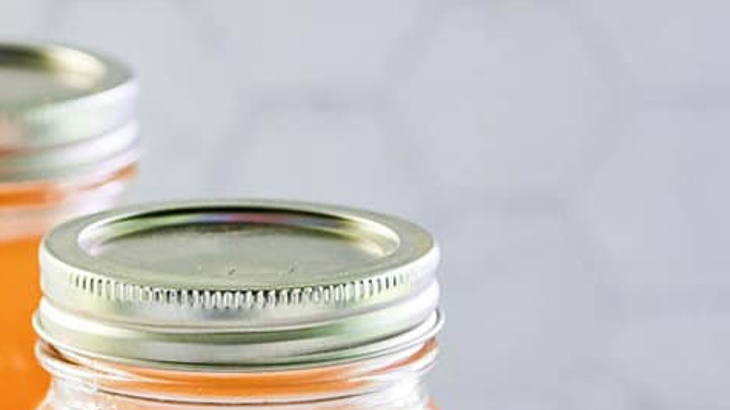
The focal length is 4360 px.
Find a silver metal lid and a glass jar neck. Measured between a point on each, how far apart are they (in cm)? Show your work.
Silver metal lid: pixel (238, 286), depth ≈ 94.1 cm
Glass jar neck: pixel (242, 401), depth ≈ 94.9 cm
Gap across the image ≈ 2.4 cm
Depth gap = 94.9 − 94.1 = 0.8 cm
Straight-line distance = √(gap across the image² + depth gap²) = √(2.4² + 0.8²) = 2.5 cm
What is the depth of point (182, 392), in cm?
95.1
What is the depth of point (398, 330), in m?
0.957
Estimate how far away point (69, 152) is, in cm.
109.2
